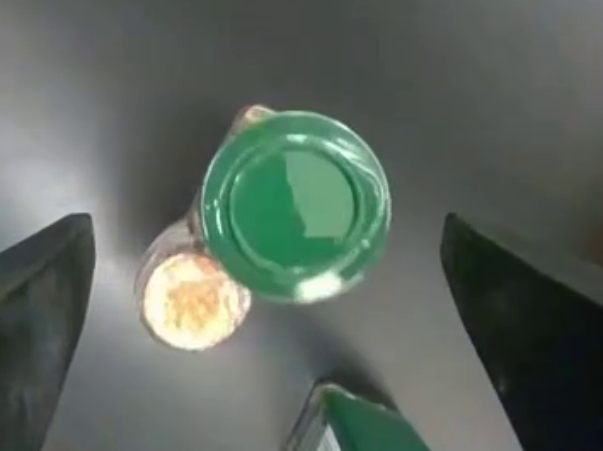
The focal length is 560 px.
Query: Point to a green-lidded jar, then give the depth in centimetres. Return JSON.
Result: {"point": [295, 206], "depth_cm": 12.6}
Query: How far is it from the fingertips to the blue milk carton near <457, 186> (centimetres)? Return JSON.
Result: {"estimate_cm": null}
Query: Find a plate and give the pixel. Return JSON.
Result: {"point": null}
